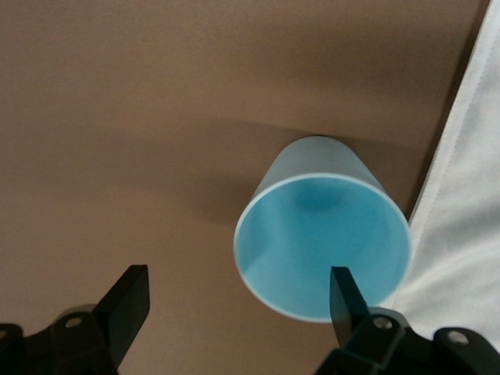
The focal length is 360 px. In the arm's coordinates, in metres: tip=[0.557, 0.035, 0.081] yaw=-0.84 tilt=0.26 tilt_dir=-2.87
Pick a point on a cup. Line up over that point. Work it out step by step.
Cup: at (319, 214)
Going straight down, the gripper lands at: (260, 207)
Offset right in the image: about 0.040 m
Offset up in the image: about -0.002 m
Image right, in the arm's axes = (cos(yaw), sin(yaw)) = (cos(-0.84), sin(-0.84)) = (0.667, -0.745)
Image up, in the arm's axes = (-sin(yaw), cos(yaw)) = (0.745, 0.667)
Move = offset right * image right + offset up * image up = 0.040 * (0.667, -0.745) + (-0.002) * (0.745, 0.667) = (0.025, -0.031) m
Target = tip + move = (0.557, 0.035) + (0.025, -0.031) = (0.582, 0.004) m
Length of the move = sqrt(0.025^2 + (-0.031)^2) = 0.040 m
Lined up before moving (within 0.02 m)? 0.040 >= 0.02, so no
